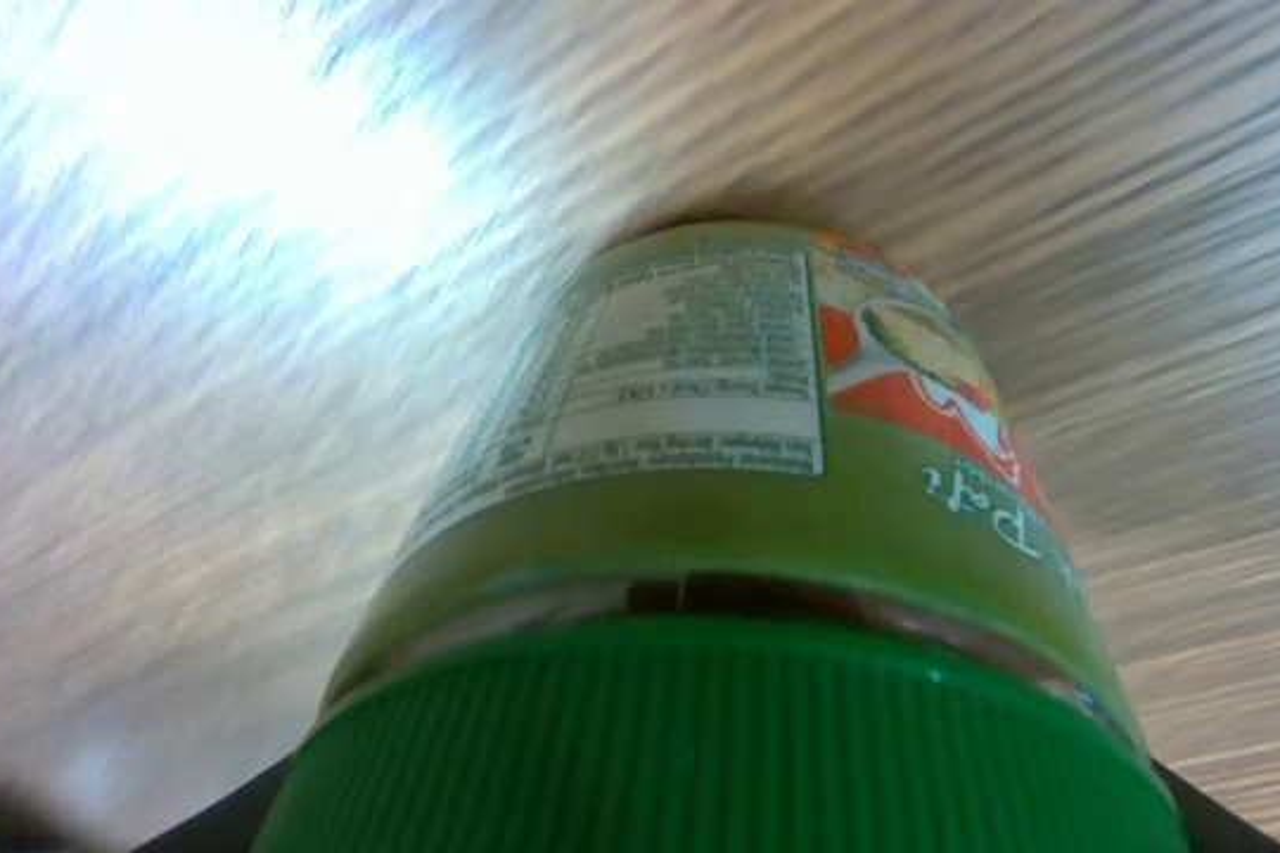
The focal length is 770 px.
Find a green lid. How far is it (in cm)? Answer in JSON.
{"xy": [641, 735], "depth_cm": 4.8}
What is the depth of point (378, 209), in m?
0.097
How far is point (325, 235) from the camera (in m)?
0.099
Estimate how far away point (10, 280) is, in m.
0.108
